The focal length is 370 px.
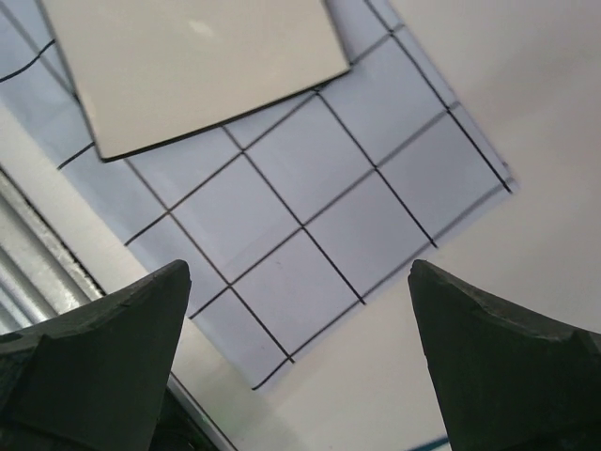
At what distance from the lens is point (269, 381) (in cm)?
32.9

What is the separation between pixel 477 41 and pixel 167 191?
30.3 cm

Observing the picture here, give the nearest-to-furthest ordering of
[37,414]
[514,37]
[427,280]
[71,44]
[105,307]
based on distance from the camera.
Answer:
[37,414] → [105,307] → [427,280] → [71,44] → [514,37]

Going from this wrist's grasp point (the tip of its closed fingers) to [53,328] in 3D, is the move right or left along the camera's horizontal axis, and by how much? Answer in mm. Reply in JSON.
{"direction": "left", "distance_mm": 54}

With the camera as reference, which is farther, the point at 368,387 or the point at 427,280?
the point at 368,387

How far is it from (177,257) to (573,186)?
36.5 cm

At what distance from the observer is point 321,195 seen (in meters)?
0.323

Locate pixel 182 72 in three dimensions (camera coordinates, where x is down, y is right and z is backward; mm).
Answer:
(-126, -100, -301)

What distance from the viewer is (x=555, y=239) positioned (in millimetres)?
337

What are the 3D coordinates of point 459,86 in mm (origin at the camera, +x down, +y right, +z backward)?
(-123, 139, -325)

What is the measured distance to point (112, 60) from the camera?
0.296m

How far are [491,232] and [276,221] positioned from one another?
196mm

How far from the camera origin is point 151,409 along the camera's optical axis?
4.35 inches

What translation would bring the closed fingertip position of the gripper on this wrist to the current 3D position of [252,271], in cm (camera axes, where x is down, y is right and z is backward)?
(2.3, -4.3, -17.4)

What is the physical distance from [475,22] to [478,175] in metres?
0.136

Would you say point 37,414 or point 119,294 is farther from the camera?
point 119,294

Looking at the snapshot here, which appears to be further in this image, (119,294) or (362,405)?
(362,405)

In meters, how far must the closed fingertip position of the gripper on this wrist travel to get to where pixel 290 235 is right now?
0.174

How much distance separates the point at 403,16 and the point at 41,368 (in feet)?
1.166

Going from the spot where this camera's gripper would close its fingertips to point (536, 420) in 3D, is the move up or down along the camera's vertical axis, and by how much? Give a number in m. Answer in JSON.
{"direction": "down", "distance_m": 0.021}

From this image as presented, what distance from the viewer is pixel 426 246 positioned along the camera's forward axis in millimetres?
330

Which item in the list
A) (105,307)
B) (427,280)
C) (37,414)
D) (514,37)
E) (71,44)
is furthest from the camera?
(514,37)

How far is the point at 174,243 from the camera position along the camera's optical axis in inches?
12.50

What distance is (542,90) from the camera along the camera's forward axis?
329mm

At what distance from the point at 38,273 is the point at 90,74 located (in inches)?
6.84

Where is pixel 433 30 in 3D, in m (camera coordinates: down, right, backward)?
(-0.172, 0.115, -0.321)

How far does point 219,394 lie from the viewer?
32.7 cm
